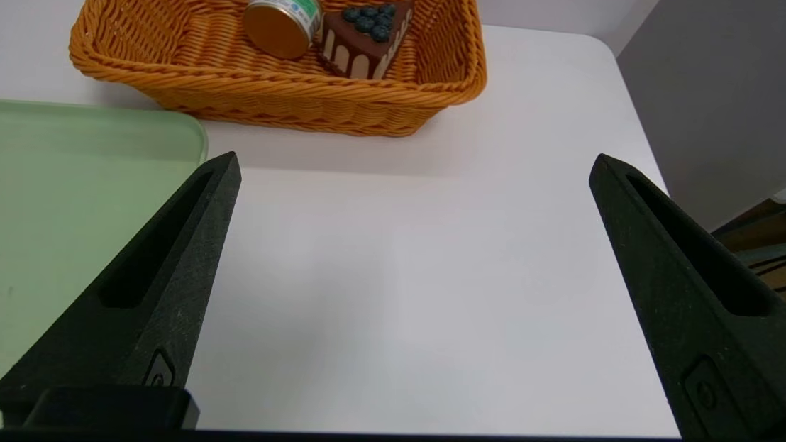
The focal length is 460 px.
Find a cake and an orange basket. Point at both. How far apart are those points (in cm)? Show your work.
Cake: pixel (361, 31), depth ~ 38.5 cm
Orange basket: pixel (159, 40), depth ~ 39.9 cm
Offset across the image ~ 17.6 cm
Depth offset = 39.9 - 38.5 = 1.4 cm
Straight-line distance = sqrt(offset across the image**2 + depth offset**2) = sqrt(17.6**2 + 1.4**2) = 17.7 cm
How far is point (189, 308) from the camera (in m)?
0.087
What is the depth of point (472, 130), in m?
0.428
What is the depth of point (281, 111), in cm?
37.2
